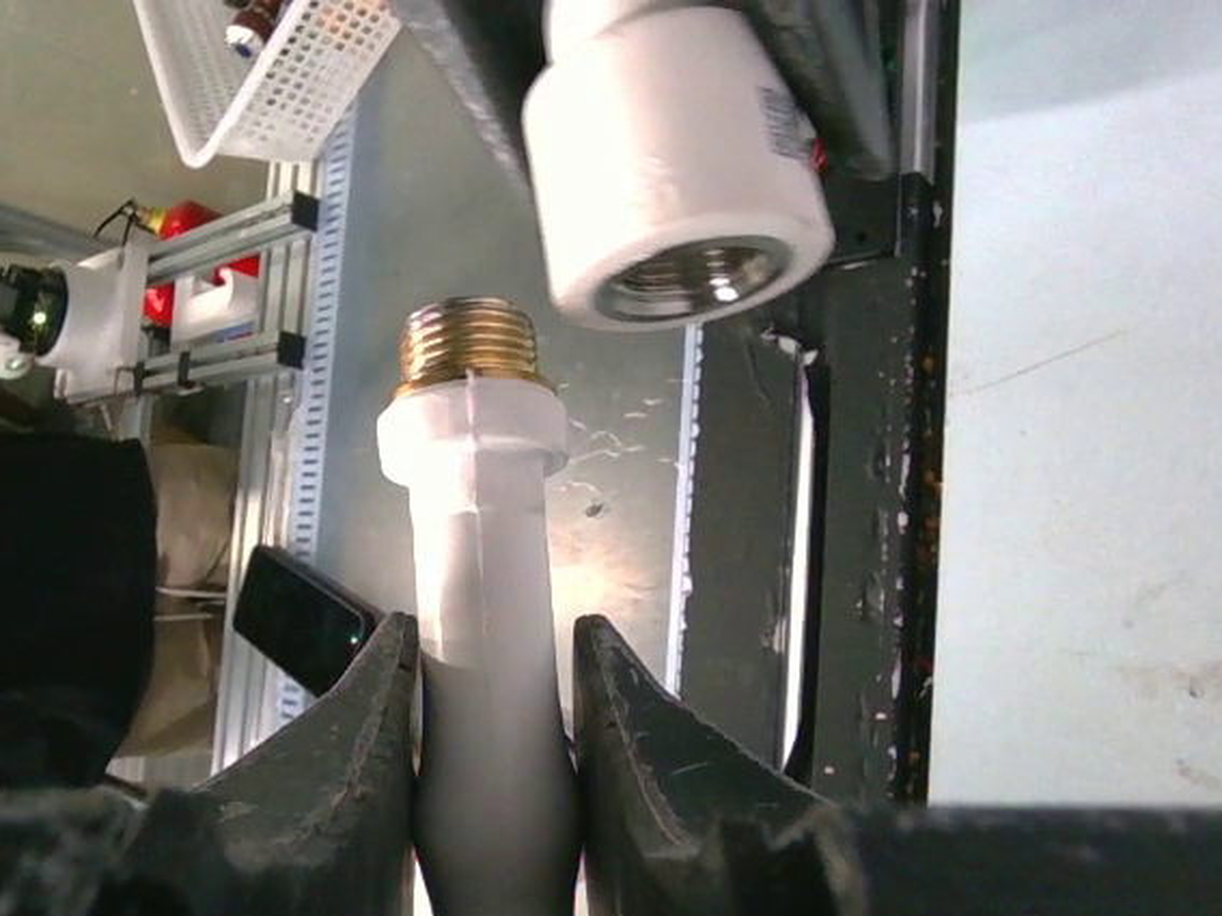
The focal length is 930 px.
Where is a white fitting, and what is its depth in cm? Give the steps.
Position in the image: (669, 130)
Endpoints: (533, 176), (812, 131)
Size in the image = sqrt((812 - 533)^2 + (176 - 131)^2) = 283 px
True size: about 3.6 cm
Depth = focal length * true size / size in the image = 930 * 3.6 / 283 = 11.8 cm
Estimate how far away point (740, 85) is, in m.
0.112
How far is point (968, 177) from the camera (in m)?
0.450
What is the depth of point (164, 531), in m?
0.999
